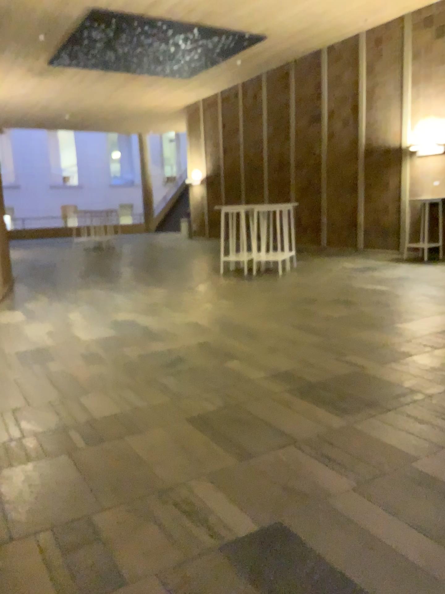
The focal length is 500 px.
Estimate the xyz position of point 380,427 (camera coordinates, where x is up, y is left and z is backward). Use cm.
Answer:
(-73, -85, -267)

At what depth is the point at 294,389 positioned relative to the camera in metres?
3.24

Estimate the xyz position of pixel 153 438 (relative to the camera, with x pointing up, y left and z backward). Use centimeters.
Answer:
(-78, 36, -263)

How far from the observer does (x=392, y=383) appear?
3271 mm

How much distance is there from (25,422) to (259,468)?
4.73 ft

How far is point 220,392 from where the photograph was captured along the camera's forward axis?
327 cm

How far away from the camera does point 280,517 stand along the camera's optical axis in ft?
6.31

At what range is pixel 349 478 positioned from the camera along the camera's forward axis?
2.19m

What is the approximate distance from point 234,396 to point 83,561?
5.16 ft

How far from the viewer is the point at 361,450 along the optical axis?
2430 mm

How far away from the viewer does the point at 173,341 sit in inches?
177

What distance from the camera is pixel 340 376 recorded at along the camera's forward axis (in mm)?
3443

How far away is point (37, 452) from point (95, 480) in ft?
1.50

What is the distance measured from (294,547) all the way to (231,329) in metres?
3.08

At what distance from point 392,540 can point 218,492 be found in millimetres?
712

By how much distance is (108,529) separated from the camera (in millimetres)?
1902

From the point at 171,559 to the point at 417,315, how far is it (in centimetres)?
380

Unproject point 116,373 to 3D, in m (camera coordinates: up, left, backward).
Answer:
(-0.62, 0.79, -3.70)
